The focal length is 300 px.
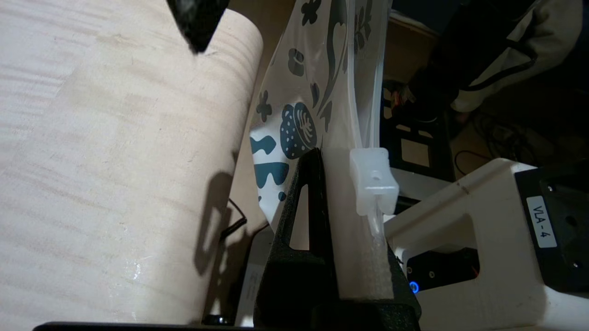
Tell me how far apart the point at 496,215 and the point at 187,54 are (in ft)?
0.999

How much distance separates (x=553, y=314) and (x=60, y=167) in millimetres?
341

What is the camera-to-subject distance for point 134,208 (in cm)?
19.3

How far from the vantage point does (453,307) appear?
0.281m

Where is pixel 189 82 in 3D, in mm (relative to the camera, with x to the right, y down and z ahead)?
(-88, -74, 252)

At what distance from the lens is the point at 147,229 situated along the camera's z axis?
0.623ft

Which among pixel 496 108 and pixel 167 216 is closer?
pixel 167 216

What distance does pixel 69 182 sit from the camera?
18.8 centimetres

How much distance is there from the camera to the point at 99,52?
0.783 feet

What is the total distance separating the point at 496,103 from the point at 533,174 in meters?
1.675

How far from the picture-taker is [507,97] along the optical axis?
5.041 ft

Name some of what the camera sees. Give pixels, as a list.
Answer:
- translucent slider (372, 181)
- bag (294, 128)

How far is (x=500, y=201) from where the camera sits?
0.840ft

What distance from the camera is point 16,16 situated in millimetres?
232

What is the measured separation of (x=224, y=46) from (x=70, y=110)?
0.455 feet

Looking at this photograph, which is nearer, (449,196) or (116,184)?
(116,184)

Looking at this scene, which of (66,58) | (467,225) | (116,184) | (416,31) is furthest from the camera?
(416,31)

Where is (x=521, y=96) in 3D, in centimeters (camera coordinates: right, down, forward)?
(116.7, -38.0, 152.8)
